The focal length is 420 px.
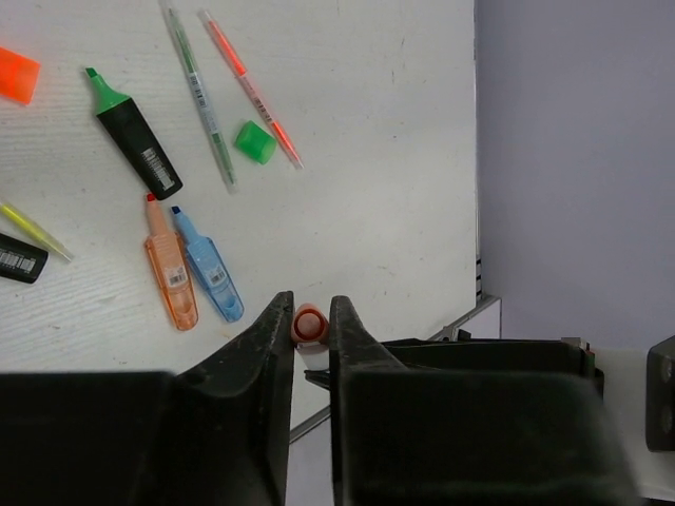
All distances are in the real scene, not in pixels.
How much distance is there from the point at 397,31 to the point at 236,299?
1.170 feet

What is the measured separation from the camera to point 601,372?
0.181m

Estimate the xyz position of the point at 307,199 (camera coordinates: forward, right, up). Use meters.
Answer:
(0.427, -0.023, 0.059)

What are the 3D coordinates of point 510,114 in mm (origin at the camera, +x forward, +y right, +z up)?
(635, 280, 220)

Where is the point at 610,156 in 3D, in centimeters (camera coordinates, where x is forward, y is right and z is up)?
(56.2, 38.5, 13.8)

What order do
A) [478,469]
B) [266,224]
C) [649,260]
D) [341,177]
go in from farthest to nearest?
[649,260], [341,177], [266,224], [478,469]

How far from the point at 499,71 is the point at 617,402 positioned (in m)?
0.588

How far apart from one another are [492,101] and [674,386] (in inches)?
23.25

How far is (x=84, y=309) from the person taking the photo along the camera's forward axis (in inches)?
11.89

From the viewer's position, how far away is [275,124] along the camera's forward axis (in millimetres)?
381

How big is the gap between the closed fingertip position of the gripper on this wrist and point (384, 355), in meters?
0.063

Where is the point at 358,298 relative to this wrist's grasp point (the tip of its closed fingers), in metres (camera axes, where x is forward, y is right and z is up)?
(0.353, 0.040, -0.034)

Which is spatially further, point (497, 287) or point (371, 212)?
point (497, 287)

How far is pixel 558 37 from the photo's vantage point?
0.561 m

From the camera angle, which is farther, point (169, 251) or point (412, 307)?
point (412, 307)

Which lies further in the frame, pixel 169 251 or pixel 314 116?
pixel 314 116

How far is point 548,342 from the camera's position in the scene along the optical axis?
0.600ft

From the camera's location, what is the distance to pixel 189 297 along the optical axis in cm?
34.6

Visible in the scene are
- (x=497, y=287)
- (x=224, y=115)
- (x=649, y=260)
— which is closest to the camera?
(x=224, y=115)

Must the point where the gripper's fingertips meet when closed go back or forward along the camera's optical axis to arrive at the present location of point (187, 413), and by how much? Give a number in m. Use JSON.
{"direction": "back", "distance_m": 0.104}

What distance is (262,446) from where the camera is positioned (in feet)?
0.246

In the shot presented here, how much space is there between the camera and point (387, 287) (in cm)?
53.8

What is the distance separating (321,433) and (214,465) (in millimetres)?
471

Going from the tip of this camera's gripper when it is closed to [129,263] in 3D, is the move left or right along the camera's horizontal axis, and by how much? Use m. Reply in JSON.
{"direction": "left", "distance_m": 0.150}

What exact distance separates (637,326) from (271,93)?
610mm

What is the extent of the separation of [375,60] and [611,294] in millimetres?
487

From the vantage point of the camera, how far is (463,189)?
0.625 metres
